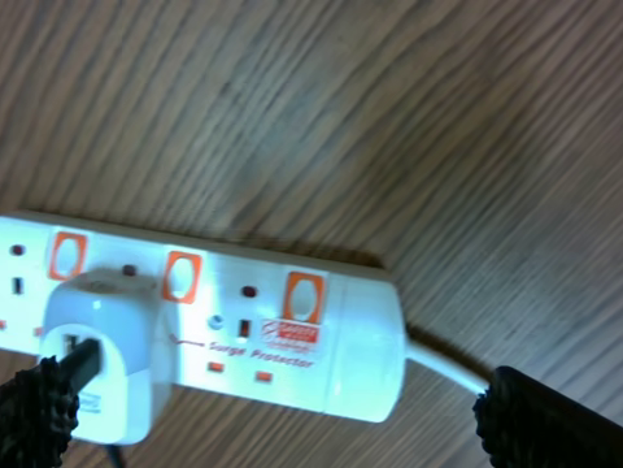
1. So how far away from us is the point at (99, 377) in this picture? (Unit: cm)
Relative to the camera, the point at (99, 377) sits at a depth of 15.5 centimeters.
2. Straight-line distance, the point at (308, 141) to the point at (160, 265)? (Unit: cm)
The distance of the point at (308, 141) from the point at (160, 265) is about 8.5 centimeters.
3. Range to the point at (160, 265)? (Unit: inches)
The point at (160, 265) appears at a camera distance of 7.1 inches.
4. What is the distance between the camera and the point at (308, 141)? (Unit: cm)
The point at (308, 141) lies at roughly 18.8 centimeters from the camera.
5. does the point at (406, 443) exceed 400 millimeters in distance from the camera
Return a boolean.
false
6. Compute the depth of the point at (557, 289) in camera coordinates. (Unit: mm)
From the lens, the point at (557, 289) is about 197 millimeters away.
